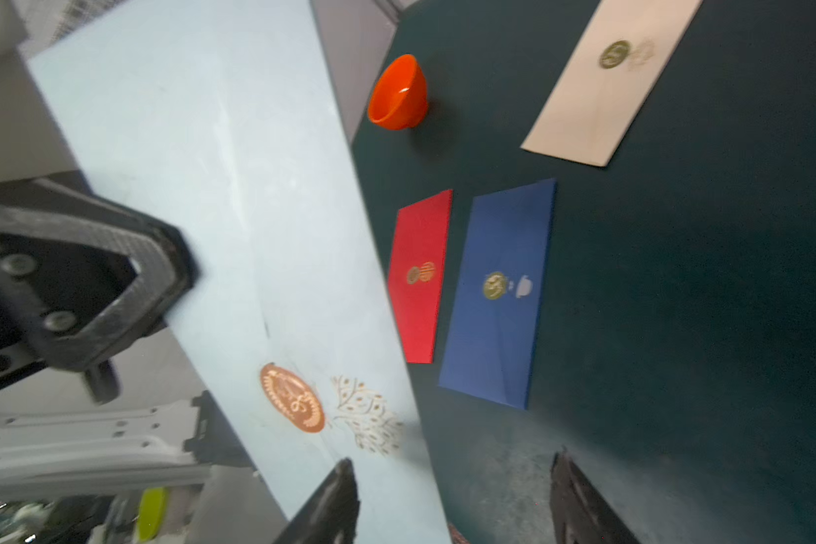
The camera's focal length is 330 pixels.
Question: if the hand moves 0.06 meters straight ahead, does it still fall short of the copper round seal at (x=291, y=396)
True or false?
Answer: false

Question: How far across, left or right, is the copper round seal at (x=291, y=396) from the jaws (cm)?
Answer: left by 6.1

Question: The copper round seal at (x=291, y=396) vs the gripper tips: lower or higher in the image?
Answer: higher

